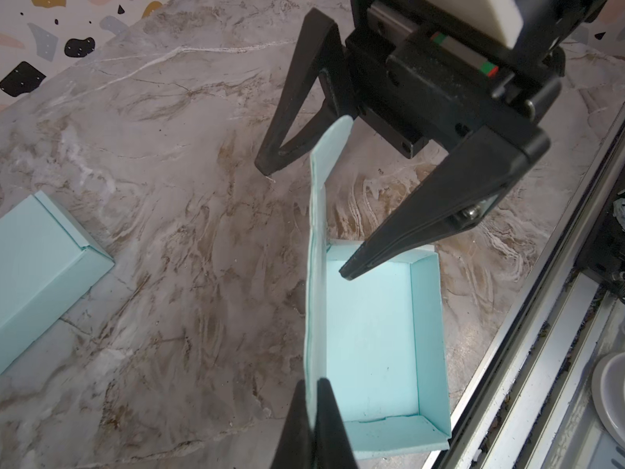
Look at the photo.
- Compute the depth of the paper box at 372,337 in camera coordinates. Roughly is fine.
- 25 centimeters
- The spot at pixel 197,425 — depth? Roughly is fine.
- 25 centimeters
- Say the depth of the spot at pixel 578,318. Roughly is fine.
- 28 centimeters
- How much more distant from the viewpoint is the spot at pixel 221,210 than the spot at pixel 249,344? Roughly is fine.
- 6 centimeters
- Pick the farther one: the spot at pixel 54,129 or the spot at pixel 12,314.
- The spot at pixel 54,129
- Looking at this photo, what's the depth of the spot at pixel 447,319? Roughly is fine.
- 28 centimeters
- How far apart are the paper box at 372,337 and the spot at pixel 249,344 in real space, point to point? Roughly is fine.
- 13 centimeters
